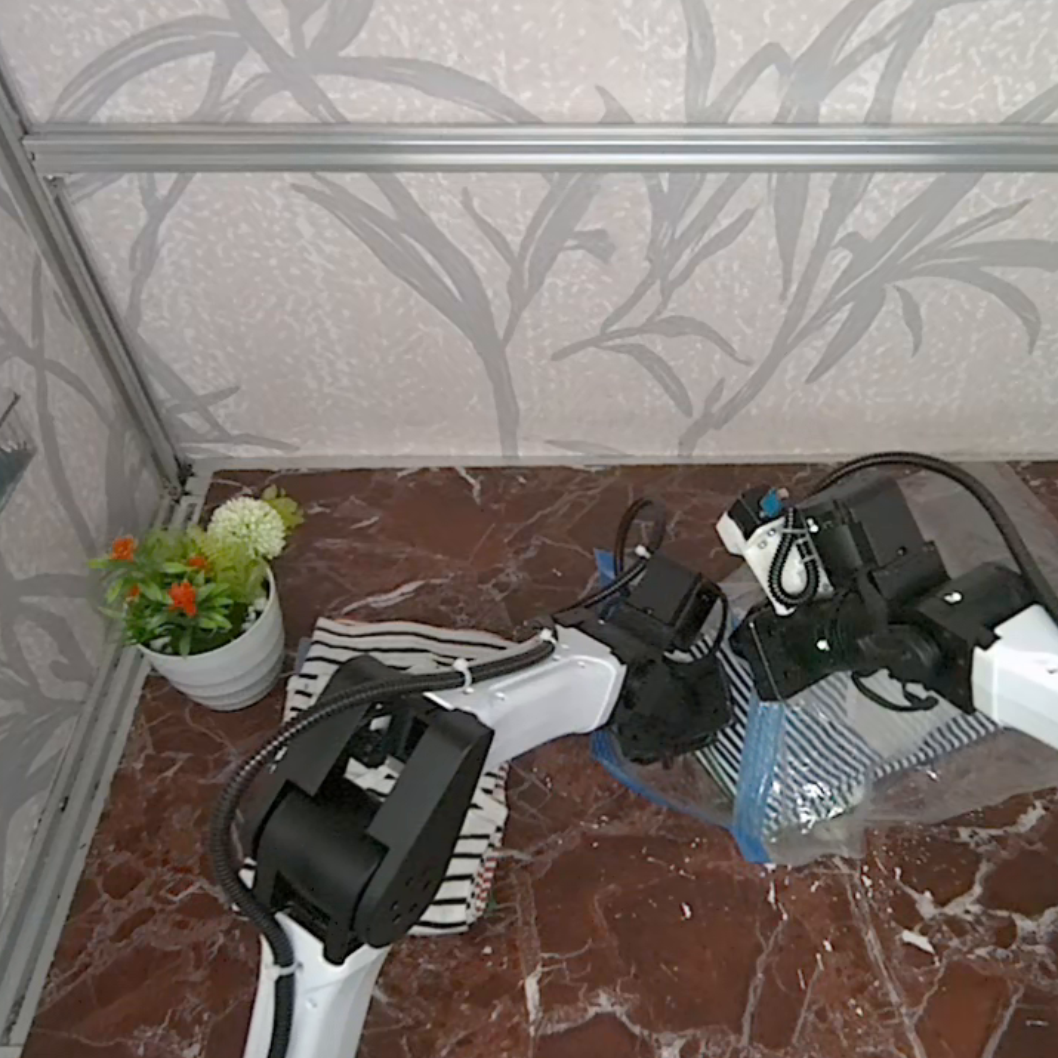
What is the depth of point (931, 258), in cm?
107.6
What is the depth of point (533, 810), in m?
0.967
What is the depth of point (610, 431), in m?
1.244
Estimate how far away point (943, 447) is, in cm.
127.0
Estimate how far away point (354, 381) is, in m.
1.185
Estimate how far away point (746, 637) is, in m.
0.768
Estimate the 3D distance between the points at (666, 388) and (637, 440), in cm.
7.9
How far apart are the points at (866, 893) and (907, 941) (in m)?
0.051
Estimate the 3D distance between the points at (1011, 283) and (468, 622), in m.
0.647
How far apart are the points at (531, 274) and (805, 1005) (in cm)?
71.9
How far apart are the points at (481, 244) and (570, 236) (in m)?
0.087
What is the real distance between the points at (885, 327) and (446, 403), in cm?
48.4
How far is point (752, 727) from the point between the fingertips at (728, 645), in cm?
6.9
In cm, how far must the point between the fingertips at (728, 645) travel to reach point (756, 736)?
7.7
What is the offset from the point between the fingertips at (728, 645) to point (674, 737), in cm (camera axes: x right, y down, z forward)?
-4.3, 7.7, 2.4
